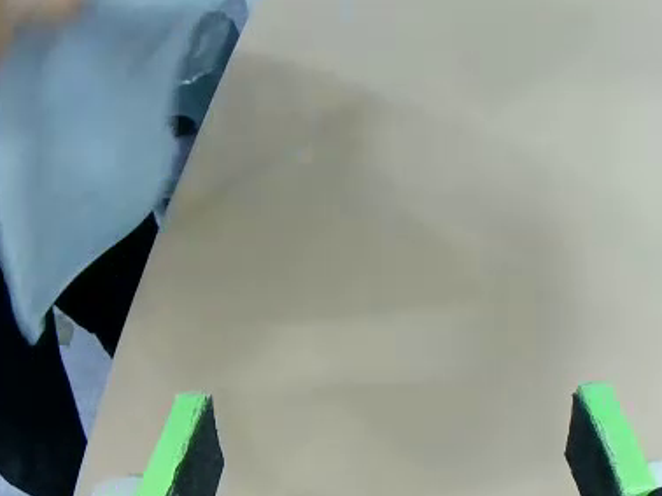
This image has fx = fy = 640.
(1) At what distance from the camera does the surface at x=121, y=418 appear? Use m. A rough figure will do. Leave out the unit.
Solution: 0.40
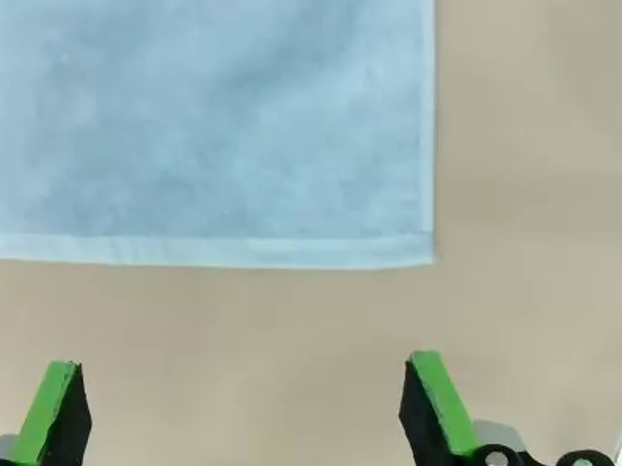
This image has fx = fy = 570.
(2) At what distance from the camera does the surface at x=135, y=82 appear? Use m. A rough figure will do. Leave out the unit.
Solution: 0.30
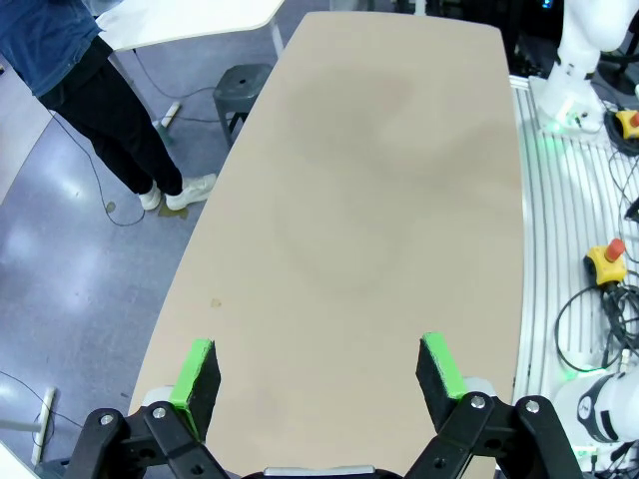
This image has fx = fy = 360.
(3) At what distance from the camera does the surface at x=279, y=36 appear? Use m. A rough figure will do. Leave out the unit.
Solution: 1.34
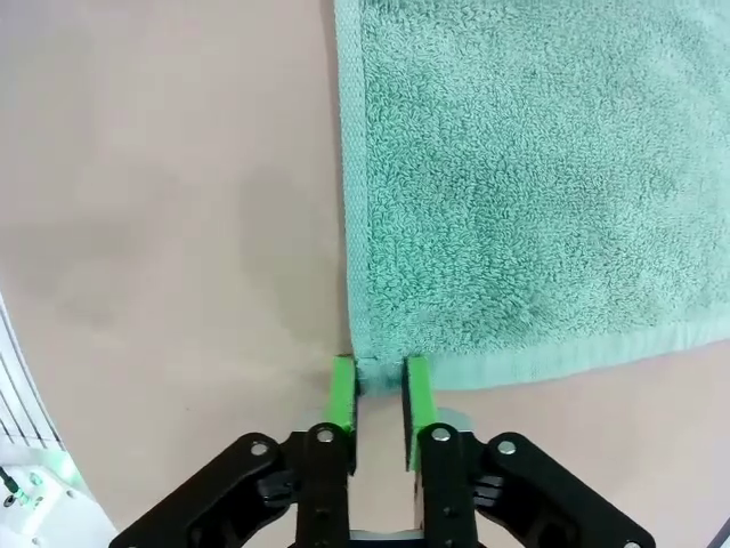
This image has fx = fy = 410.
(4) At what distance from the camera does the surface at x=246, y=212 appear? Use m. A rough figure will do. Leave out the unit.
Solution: 0.13
